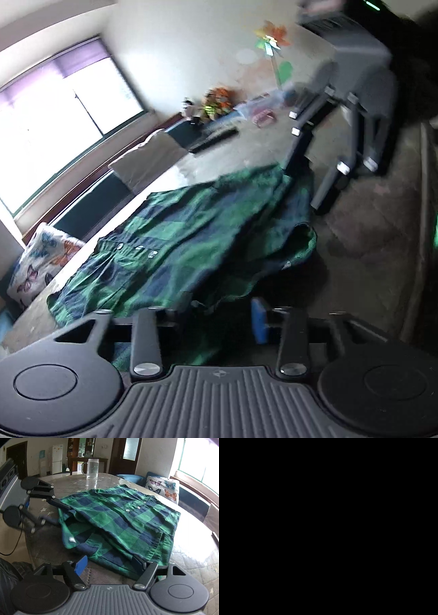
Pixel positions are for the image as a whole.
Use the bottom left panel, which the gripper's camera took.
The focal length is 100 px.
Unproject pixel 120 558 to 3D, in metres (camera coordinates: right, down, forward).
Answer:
(0.021, 0.049, 0.189)

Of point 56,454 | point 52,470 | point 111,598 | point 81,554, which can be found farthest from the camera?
point 52,470

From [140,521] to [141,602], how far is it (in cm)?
28.5

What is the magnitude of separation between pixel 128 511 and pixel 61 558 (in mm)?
250

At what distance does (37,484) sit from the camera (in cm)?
17.7

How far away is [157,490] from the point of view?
140.0 centimetres

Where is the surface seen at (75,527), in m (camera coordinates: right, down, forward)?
(-0.082, -0.012, 0.238)

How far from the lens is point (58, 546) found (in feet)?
0.640

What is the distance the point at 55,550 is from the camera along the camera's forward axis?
186mm

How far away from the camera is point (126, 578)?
16.6 cm

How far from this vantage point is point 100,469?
8.853ft

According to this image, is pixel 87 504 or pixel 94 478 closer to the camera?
pixel 87 504

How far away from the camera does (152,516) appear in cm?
34.7

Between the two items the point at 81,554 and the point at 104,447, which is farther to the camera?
the point at 104,447

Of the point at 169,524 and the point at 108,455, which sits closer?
the point at 169,524

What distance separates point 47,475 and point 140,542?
5346mm

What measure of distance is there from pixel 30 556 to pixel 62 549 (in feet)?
0.257

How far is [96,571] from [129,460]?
285.7cm

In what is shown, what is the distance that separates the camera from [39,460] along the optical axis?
2.895 metres

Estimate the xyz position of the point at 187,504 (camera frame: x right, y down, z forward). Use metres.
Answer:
(1.377, -0.494, 1.366)

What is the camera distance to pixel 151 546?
215mm

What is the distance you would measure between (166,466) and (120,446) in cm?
154.0

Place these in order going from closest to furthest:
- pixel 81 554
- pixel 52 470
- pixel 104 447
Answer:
pixel 81 554 → pixel 104 447 → pixel 52 470
